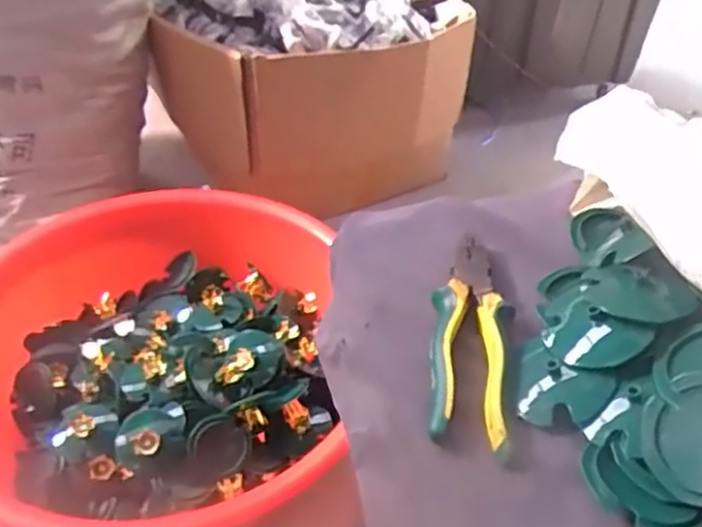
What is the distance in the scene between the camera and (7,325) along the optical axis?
0.938 metres

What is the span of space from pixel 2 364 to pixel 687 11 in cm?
164.5

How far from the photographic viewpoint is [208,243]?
3.638 feet

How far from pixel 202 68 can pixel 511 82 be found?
2.443 ft

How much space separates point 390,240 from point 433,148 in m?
0.726

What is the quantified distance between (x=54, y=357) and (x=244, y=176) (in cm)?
44.0

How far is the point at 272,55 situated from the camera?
3.495ft

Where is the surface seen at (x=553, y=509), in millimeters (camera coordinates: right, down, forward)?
(119, 145, 401)

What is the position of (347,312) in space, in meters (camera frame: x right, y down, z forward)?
(-0.003, 0.038, 0.539)

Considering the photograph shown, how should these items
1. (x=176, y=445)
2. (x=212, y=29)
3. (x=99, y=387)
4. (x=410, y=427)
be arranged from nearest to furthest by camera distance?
(x=410, y=427)
(x=176, y=445)
(x=99, y=387)
(x=212, y=29)

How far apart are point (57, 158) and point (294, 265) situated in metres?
0.424

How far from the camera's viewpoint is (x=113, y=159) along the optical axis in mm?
1194

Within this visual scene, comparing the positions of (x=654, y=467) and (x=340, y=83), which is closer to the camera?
(x=654, y=467)

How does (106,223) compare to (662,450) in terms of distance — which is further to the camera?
(106,223)

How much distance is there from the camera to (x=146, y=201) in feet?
3.548

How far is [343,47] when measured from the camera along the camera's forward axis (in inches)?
45.18

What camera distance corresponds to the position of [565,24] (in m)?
1.566

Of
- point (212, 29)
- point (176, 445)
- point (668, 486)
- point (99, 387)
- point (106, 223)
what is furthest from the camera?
point (212, 29)

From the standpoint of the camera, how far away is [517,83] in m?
1.575

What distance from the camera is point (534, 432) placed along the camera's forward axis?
448 mm

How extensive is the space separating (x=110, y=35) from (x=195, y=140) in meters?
0.291

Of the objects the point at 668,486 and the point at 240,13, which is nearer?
the point at 668,486

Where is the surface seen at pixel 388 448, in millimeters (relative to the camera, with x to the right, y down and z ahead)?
(26, 127, 474)
